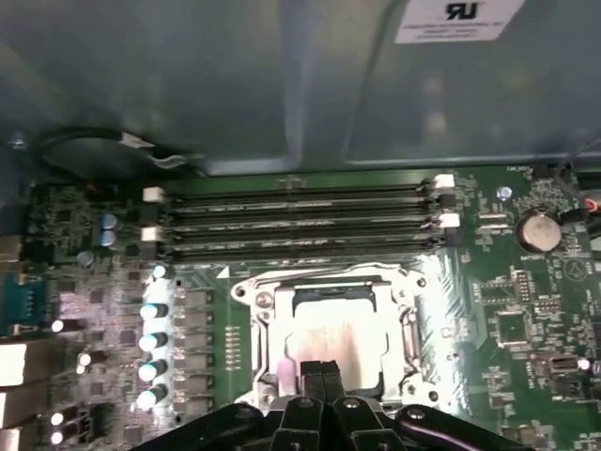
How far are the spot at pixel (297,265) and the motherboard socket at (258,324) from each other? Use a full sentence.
A straight line from the spot at pixel (297,265) to the motherboard socket at (258,324) would be 3.6 cm long.
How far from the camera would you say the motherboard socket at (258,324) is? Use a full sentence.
The scene depth at the motherboard socket at (258,324) is 18.7 cm.
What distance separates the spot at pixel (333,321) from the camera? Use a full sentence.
The spot at pixel (333,321) lies at roughly 18.3 cm from the camera.
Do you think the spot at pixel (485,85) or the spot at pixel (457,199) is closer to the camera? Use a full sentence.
Of the spot at pixel (485,85) and the spot at pixel (457,199), the camera is closer to the spot at pixel (485,85).
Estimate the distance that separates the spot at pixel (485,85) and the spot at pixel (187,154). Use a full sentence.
The spot at pixel (187,154) lies at a distance from the spot at pixel (485,85) of about 13.4 cm.
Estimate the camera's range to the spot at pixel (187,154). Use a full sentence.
Along the camera's viewing axis, the spot at pixel (187,154) is 18.5 cm out.
